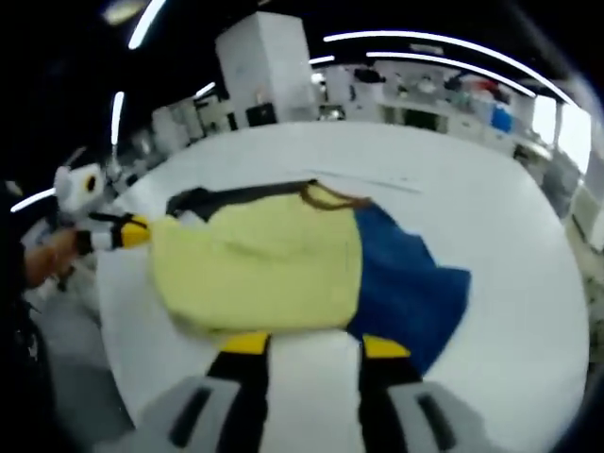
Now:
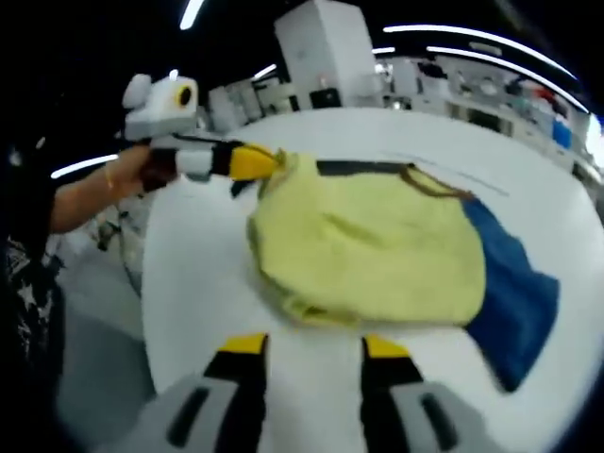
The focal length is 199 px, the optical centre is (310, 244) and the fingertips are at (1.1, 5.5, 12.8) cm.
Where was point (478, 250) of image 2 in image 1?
[357, 255]
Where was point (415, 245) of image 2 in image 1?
[301, 259]
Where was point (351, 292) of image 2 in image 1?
[239, 310]
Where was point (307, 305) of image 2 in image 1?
[209, 324]
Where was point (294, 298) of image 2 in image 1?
[198, 324]
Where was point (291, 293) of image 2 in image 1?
[193, 321]
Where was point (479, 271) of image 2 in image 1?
[356, 275]
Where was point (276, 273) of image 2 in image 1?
[175, 307]
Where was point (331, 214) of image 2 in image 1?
[229, 242]
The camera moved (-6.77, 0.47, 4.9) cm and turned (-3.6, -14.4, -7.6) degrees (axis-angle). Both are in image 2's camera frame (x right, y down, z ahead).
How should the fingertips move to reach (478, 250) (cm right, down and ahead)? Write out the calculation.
Same point in image 1: (357, 255)
Lens distortion: too large to triangulate
Depth: about 15.6 cm
Right of the camera: about 17.9 cm
Down from the camera: about 0.7 cm
Offset = (right, down, depth) - fingertips = (17.9, 0.7, 15.6) - (1.1, 5.5, 12.8) = (16.8, -4.8, 2.8) cm
If I closed now, would that point be between the fingertips? no
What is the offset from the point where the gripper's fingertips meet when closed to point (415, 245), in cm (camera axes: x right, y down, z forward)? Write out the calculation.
Same point in image 1: (301, 259)
Lens distortion: too large to triangulate
Depth: about 19.4 cm
Right of the camera: about 11.5 cm
Down from the camera: about 0.2 cm
Offset = (right, down, depth) - fingertips = (11.5, 0.2, 19.4) - (1.1, 5.5, 12.8) = (10.4, -5.3, 6.6) cm
If I closed now, would that point be between the fingertips? no
